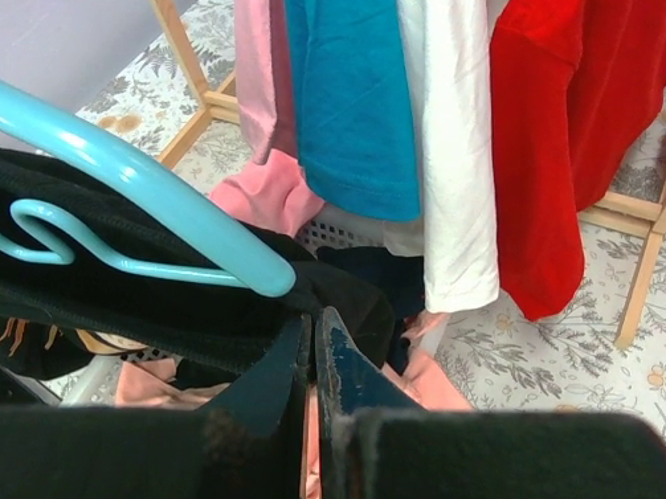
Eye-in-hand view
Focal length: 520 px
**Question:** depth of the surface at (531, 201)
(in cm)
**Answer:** Maybe 30.9cm.

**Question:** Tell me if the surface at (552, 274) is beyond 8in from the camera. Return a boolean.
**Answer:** true

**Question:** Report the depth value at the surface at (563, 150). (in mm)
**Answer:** Maybe 282mm.

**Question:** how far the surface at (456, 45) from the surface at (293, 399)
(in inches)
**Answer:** About 7.0in, straight-line.

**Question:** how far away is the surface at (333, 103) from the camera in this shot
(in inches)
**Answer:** It's about 9.5in away.

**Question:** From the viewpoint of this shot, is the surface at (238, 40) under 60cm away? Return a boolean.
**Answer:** true

